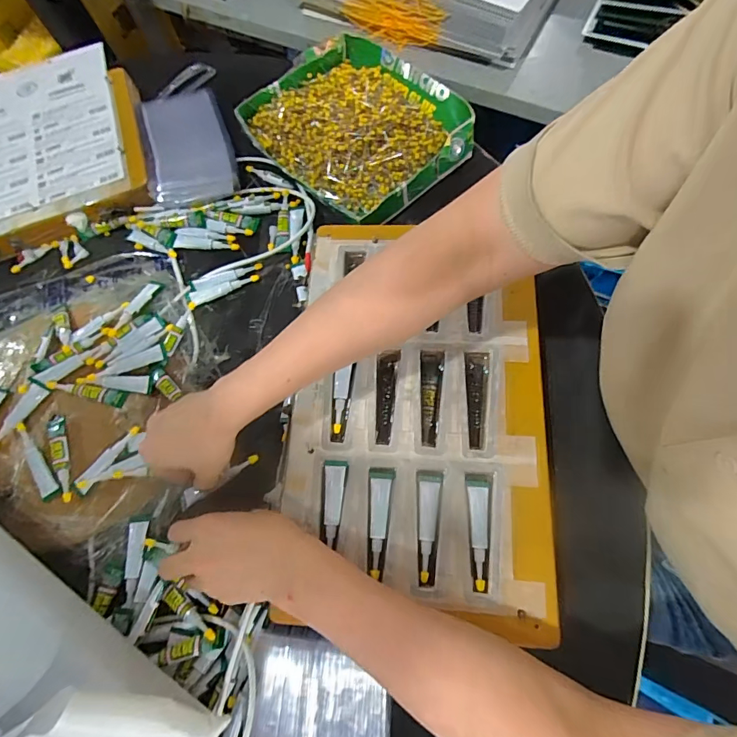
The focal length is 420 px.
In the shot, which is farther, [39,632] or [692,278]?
[39,632]

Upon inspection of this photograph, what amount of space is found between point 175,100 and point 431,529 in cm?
61.0

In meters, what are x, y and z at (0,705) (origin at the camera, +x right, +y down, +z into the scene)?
(-0.245, 0.224, 0.283)

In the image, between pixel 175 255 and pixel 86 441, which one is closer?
pixel 86 441

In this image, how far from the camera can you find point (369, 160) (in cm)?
52.0

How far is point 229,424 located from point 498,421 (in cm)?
22.7

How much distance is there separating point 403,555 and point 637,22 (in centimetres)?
69.1

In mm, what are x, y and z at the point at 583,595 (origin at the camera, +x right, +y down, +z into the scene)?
(182, 192, 359)

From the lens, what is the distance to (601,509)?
0.375 metres

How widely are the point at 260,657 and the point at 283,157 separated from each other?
53.2 centimetres

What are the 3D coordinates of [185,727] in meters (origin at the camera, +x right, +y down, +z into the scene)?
(-0.122, 0.240, 0.284)

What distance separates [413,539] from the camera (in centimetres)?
34.9

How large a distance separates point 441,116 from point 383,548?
50.5cm

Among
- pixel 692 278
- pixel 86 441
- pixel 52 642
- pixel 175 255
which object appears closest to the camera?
pixel 692 278

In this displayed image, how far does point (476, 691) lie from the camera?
9.24 inches

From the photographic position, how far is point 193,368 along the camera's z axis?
1.496 feet

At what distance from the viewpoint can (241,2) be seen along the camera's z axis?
65.1cm

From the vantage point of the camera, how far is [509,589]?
327 millimetres

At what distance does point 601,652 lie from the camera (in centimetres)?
33.9

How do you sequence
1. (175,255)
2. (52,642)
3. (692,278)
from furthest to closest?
(175,255) → (52,642) → (692,278)

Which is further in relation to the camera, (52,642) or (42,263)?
(42,263)

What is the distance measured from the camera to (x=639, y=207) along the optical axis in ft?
0.676

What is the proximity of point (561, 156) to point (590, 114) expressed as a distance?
0.022 metres
